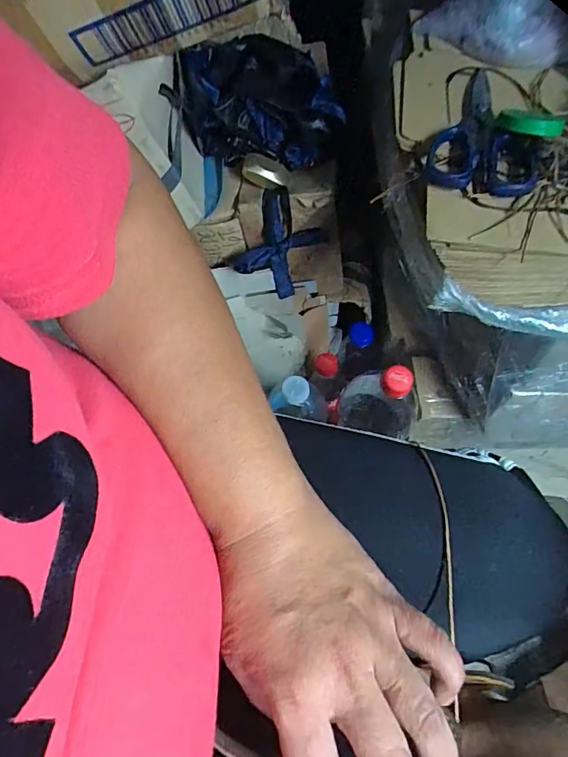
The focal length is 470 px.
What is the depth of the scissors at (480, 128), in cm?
40.7
